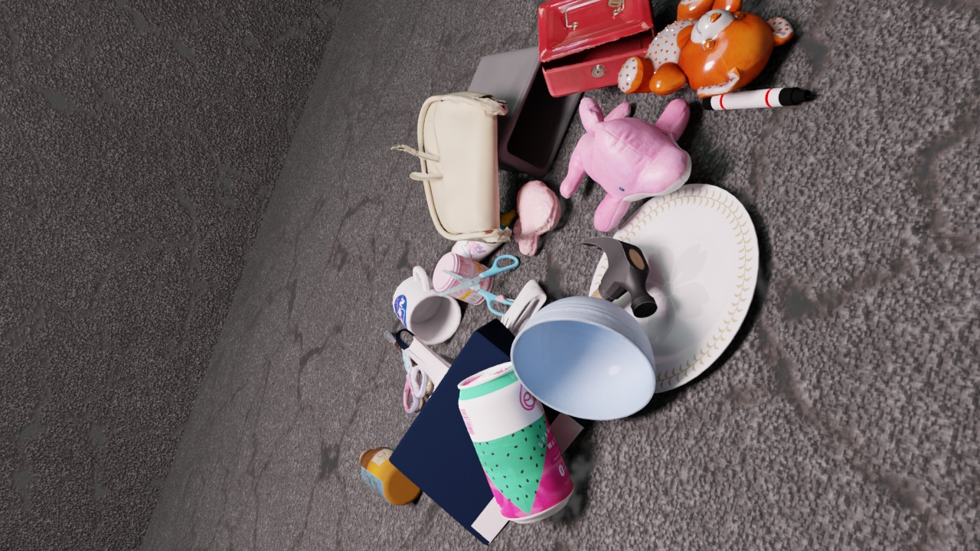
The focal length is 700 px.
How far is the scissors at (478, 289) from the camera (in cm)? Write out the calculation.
Edges: (442, 269), (513, 269)
True span parallel to the image plane ≈ 10.7 cm
Span in pixels = 513 − 442 = 71 px
Depth = focal length × true span / span in pixels = 700 × 10.7 / 71 = 105.5 cm
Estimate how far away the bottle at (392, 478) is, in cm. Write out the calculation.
Edges: (366, 449), (405, 504)
True span parallel to the image plane ≈ 10.8 cm
Span in pixels = √((405 − 366)² + (504 − 449)²) = 67 px
Depth = focal length × true span / span in pixels = 700 × 10.8 / 67 = 112.8 cm
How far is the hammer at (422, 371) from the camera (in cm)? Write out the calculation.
Edges: (399, 329), (419, 409)
True span parallel to the image plane ≈ 14.3 cm
Span in pixels = √((419 − 399)² + (409 − 329)²) = 82 px
Depth = focal length × true span / span in pixels = 700 × 14.3 / 82 = 122.1 cm
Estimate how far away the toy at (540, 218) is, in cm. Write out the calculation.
Edges: (540, 180), (529, 256)
True span parallel to the image plane ≈ 11.2 cm
Span in pixels = √((540 − 529)² + (256 − 180)²) = 77 px
Depth = focal length × true span / span in pixels = 700 × 11.2 / 77 = 101.8 cm
